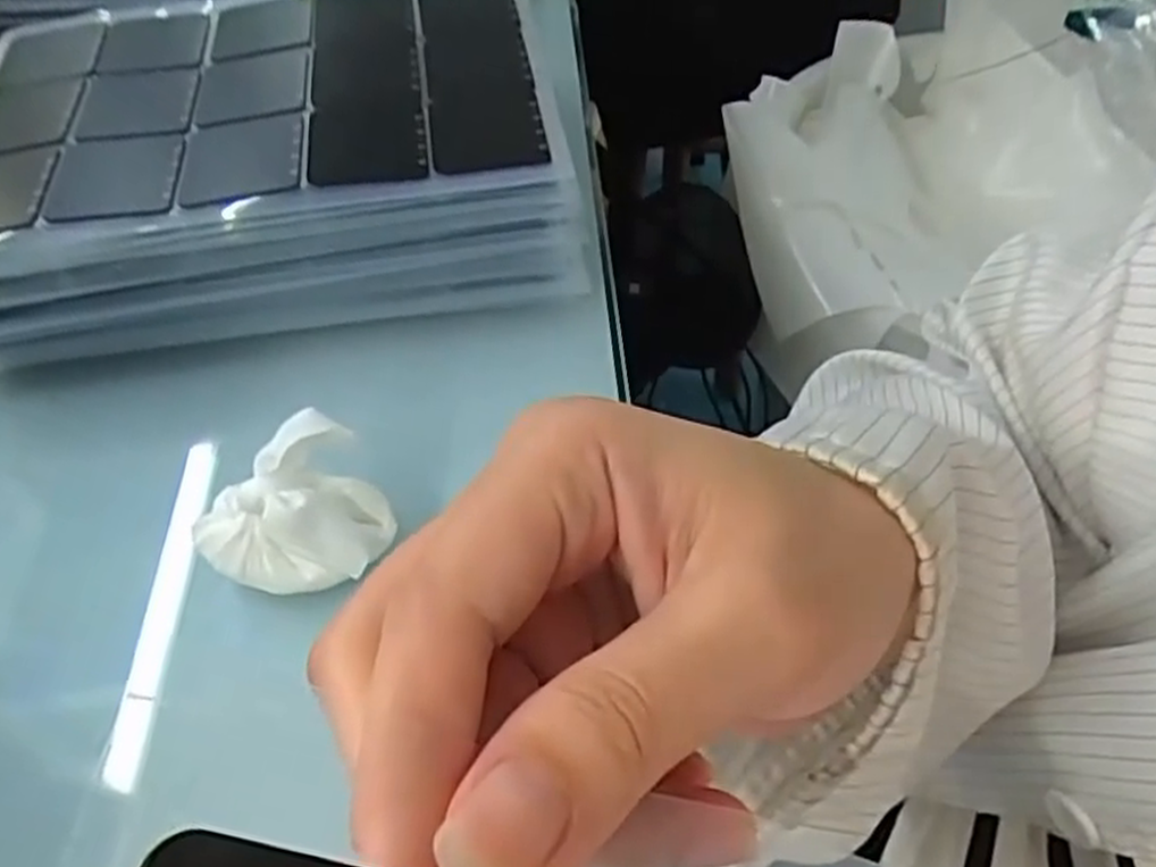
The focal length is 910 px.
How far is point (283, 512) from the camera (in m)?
0.288
